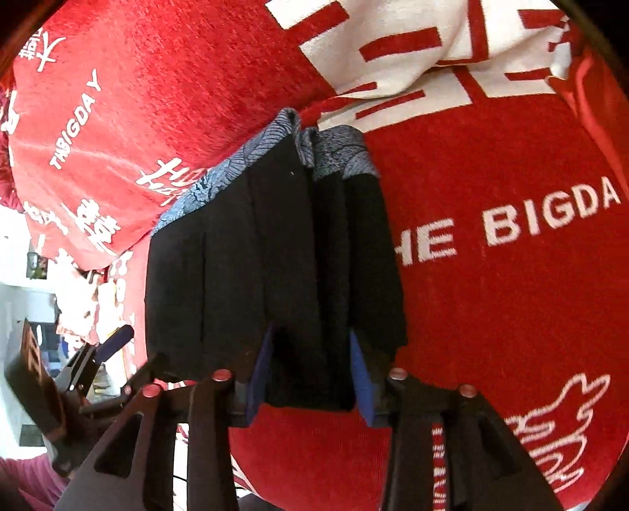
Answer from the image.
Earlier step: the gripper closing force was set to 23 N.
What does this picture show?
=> A dark gripper reaches toward a folded black garment with a blue-grey patterned band, lying on red fabric printed with white lettering.
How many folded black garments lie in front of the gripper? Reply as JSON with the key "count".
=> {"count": 1}
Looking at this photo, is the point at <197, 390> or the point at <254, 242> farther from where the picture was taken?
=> The point at <254, 242>.
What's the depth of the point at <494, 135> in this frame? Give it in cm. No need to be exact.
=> About 12 centimetres.
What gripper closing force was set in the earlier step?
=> The gripper closing force was set to 23 N.
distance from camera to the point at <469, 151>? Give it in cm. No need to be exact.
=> About 13 centimetres.
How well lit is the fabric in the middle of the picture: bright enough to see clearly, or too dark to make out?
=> Bright enough to see clearly
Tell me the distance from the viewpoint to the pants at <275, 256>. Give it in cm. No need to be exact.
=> About 14 centimetres.
